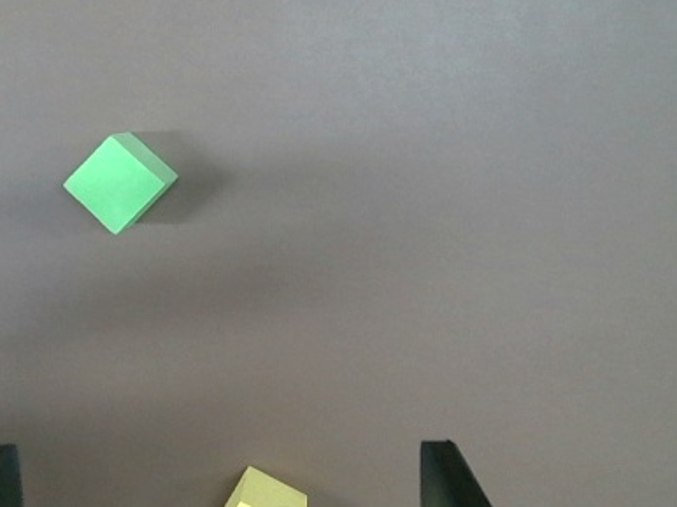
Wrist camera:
[request] Can you confirm the green foam cube at (120, 183) lies to the right of the end effector?
[reply] No.
[request] Tell me whether the green foam cube at (120, 183) is above or below the gripper axis in the wrist view, and how far.
[reply] 0.034m up.
[request] how much further forward from the gripper tips to the green foam cube at (120, 183)
[reply] About 0.384m.
